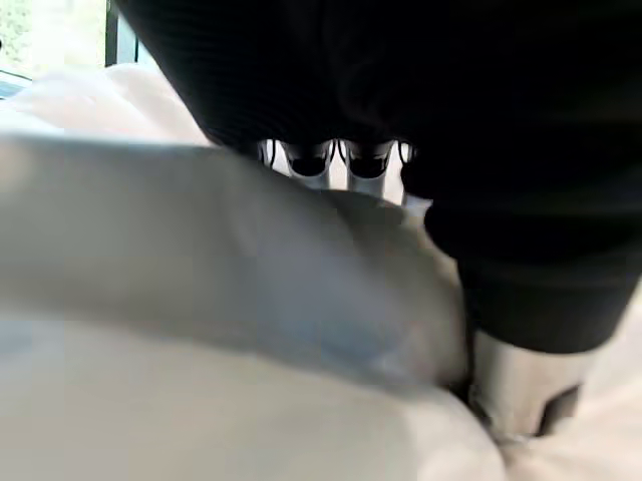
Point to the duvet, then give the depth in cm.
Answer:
(202, 261), 7.3 cm

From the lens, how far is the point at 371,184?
145 mm

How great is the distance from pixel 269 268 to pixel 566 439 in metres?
0.096

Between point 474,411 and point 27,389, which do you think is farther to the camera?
point 474,411

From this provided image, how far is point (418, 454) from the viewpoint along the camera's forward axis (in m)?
0.065

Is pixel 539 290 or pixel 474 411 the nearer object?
pixel 539 290

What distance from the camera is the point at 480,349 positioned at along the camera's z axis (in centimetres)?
7.9

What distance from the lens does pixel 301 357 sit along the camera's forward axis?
7.4cm

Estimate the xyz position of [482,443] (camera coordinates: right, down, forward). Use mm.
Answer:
(38, 48, 75)

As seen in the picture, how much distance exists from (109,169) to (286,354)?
61 mm

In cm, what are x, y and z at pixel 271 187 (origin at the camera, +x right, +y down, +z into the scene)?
(-1.6, -1.7, 8.1)

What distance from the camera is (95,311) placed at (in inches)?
2.68

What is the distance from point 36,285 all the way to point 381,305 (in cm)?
8.0

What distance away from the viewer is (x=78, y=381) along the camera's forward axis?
0.198ft

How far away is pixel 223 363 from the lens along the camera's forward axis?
68mm

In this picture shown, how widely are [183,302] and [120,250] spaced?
0.060ft

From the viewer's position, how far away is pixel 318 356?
2.97 inches
